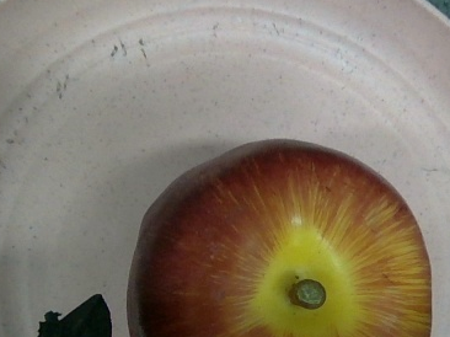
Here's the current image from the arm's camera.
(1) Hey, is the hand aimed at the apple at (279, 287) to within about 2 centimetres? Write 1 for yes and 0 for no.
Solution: 1
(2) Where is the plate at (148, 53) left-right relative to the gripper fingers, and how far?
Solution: Left 50 millimetres.
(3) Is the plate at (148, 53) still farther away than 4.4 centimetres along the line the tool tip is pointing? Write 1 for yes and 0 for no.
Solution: 1
